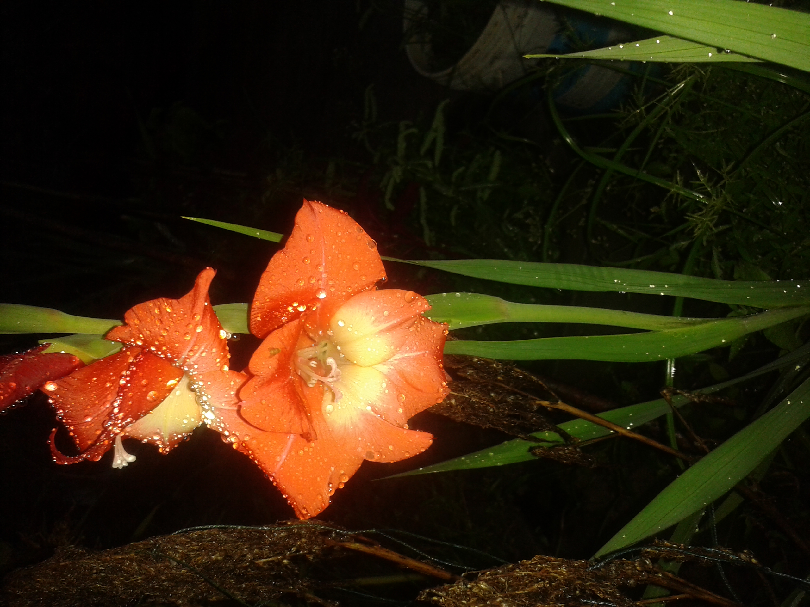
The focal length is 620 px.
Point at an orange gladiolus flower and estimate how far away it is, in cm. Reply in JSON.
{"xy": [334, 363], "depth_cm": 21.8}
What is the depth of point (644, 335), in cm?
26.5
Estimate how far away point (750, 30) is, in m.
0.217
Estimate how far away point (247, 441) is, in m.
0.200
